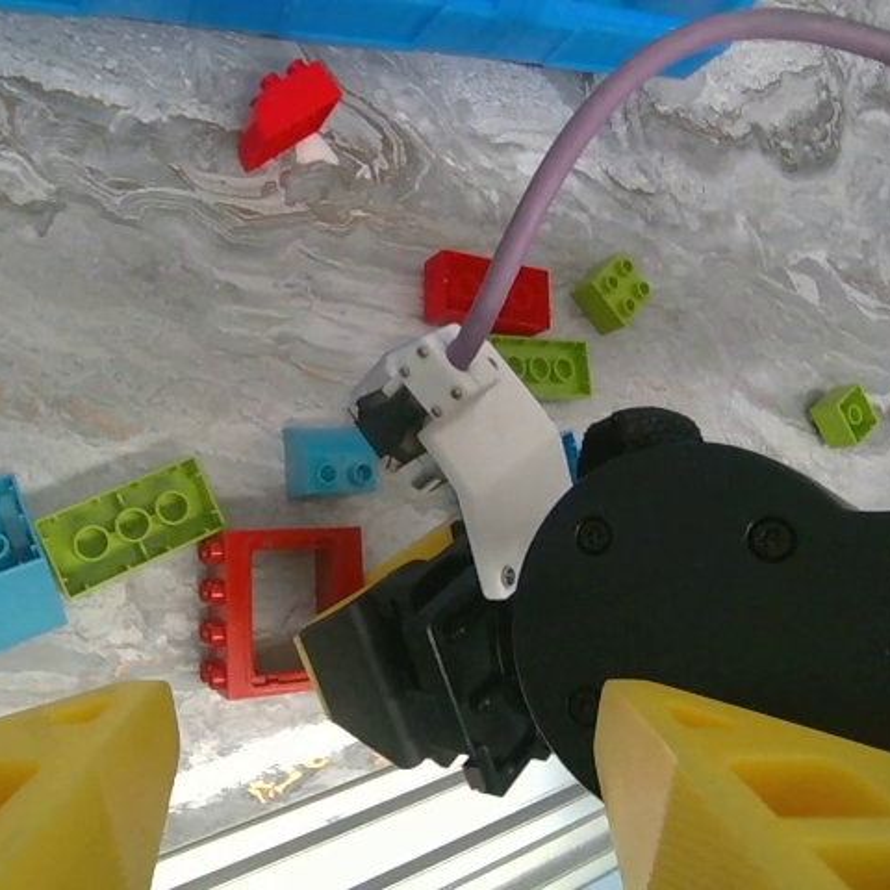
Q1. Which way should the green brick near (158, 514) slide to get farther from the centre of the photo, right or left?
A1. left

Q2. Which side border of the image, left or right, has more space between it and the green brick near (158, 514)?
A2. right

